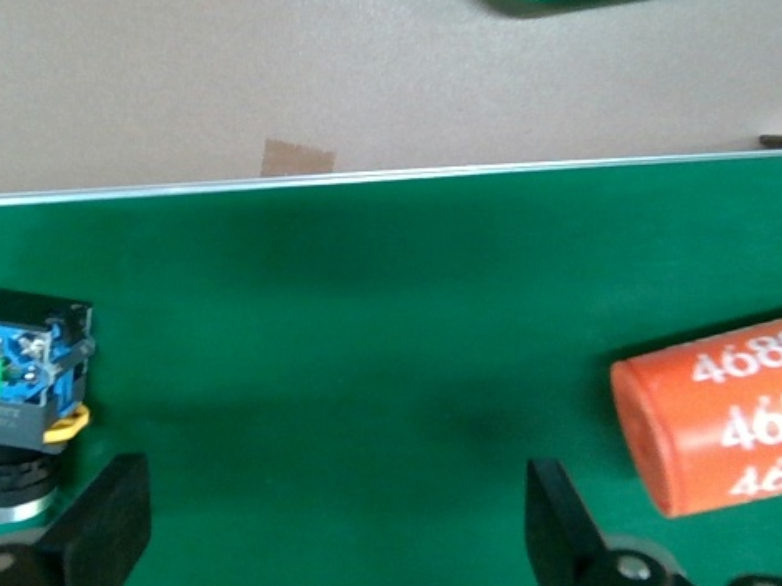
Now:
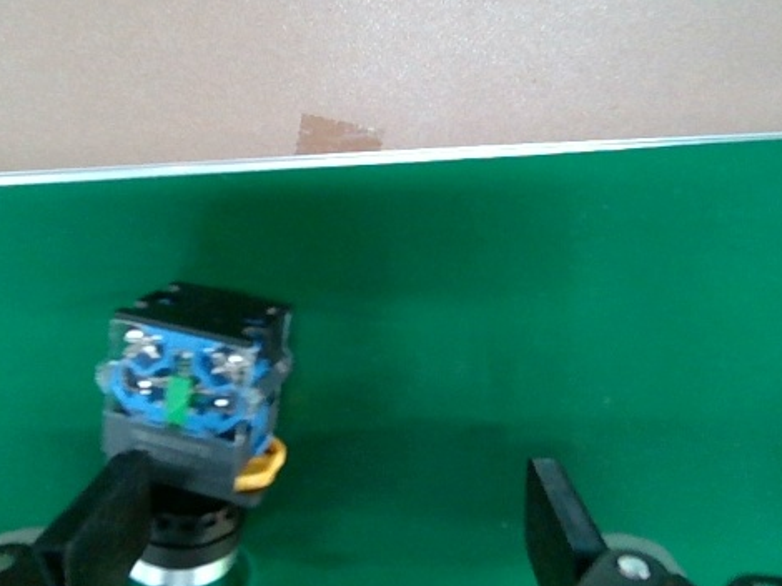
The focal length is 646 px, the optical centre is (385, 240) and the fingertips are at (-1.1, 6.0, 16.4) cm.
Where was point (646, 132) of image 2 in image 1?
[556, 153]
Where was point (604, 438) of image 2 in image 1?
[490, 409]
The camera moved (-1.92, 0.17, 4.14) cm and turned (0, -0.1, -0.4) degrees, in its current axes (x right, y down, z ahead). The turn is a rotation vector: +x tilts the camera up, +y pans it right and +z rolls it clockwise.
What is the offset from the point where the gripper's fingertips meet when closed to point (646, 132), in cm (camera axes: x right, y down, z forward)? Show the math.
In image 1: (556, 153)
Lens distortion: small
With the camera's turn undone = (556, 153) rotated by (0, 0.1, 0.4) degrees = (558, 154)
Disparity in x = 558 - 646 = -88 px
Pixels from centre = 558 - 385 = 173 px
Depth = (focal length × move right - pixels from centre × move ahead) / disparity = (646 × (-1.92) - 173 × 4.14) / (-88) = (-1240.32 - 716.22) / (-88) = -1956.54 / (-88) = 22.2 cm
Right of the camera = (x - centre x) × depth / focal length = (646 - 385) × 22.2 / 646 = 9.0 cm
Down from the camera = (y - centre y) × depth / focal length = (132 - 240) × 22.2 / 646 = -3.7 cm
From the fingertips = (right, down, depth) - fingertips = (9.0, -3.7, 22.2) - (-1.1, 6.0, 16.4) = (10.1, -9.7, 5.8) cm
If I closed now, would that point be between the fingertips? no
